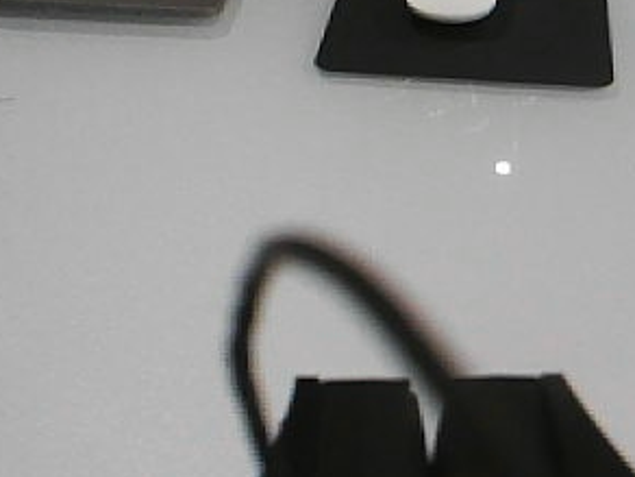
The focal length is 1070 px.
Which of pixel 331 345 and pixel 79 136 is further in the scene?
pixel 79 136

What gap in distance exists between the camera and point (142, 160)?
20.58 inches

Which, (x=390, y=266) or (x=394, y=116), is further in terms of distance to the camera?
(x=394, y=116)

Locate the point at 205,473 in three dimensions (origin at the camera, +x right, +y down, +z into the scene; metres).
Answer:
(-0.038, 0.080, 0.378)

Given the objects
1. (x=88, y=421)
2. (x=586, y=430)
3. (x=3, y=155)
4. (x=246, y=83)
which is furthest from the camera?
(x=246, y=83)

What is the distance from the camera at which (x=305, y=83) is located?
572 millimetres

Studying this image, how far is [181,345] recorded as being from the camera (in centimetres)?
42.7

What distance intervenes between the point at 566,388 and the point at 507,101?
46.3cm

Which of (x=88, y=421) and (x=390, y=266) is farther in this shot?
(x=390, y=266)

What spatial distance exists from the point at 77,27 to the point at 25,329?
0.806 ft

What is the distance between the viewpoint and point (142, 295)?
450 mm

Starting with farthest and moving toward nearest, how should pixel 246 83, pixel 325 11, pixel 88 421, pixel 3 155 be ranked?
pixel 325 11 > pixel 246 83 > pixel 3 155 > pixel 88 421

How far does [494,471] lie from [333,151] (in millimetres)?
434

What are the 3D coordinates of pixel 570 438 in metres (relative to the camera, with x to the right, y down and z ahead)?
(0.023, 0.018, 0.096)

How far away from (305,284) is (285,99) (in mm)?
145

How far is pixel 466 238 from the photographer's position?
46.9 centimetres

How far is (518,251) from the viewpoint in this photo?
1.507 feet

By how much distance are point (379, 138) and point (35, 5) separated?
0.24m

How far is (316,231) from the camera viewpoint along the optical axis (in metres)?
0.48

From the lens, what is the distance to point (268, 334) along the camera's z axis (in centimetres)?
42.9

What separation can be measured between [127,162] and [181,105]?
53 millimetres

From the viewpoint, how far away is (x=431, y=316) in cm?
43.1

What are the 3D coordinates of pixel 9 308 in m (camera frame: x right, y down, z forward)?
(-0.123, 0.027, 0.448)
